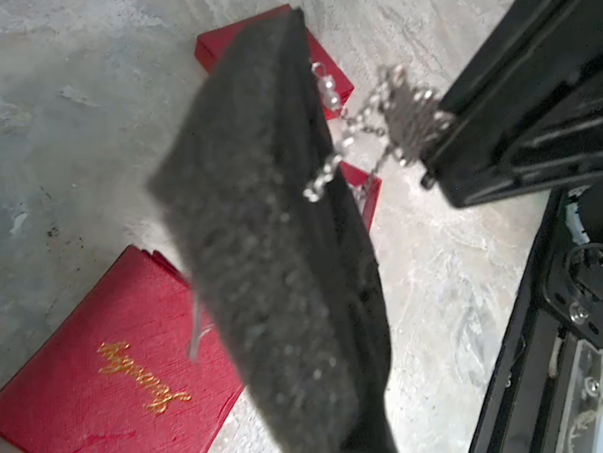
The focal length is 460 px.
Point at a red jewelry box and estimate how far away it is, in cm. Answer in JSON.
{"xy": [111, 407], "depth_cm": 19.6}
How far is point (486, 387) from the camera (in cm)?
31.3
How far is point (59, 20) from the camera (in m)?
0.302
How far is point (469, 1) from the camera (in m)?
0.508
